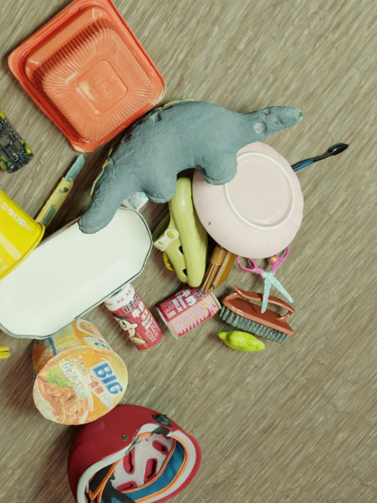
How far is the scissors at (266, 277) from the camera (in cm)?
109.7
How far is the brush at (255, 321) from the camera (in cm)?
112.5
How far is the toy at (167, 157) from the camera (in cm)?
90.5
